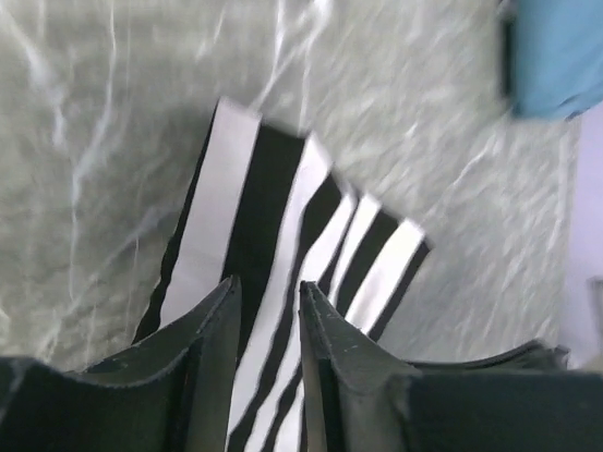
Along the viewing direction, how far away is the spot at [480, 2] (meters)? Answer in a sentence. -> The spot at [480, 2] lies at roughly 0.312 meters from the camera.
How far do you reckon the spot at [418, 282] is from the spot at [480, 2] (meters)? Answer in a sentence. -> The distance from the spot at [418, 282] to the spot at [480, 2] is 0.208 meters.
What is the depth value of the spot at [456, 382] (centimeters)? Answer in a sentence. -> The depth of the spot at [456, 382] is 3.3 centimeters.
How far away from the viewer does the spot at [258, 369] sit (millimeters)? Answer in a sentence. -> The distance between the lens and the spot at [258, 369] is 219 millimeters.
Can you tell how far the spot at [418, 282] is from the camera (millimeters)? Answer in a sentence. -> The camera sees the spot at [418, 282] at a depth of 326 millimeters.
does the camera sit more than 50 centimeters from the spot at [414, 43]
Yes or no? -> no
